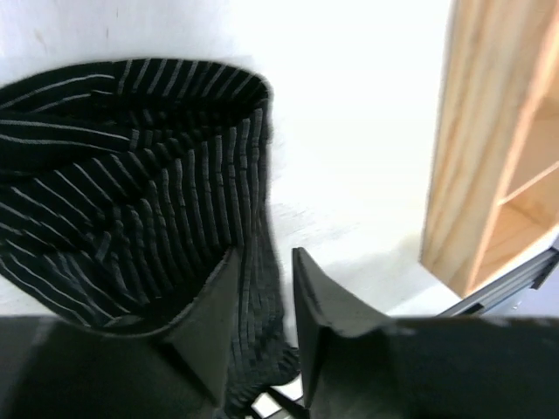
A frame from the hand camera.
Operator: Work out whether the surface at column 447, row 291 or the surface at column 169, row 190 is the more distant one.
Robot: surface at column 447, row 291
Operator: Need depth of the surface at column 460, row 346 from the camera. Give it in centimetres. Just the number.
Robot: 3.1
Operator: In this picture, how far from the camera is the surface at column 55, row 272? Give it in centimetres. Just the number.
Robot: 13.1
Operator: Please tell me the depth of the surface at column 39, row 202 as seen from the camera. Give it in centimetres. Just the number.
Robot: 11.9
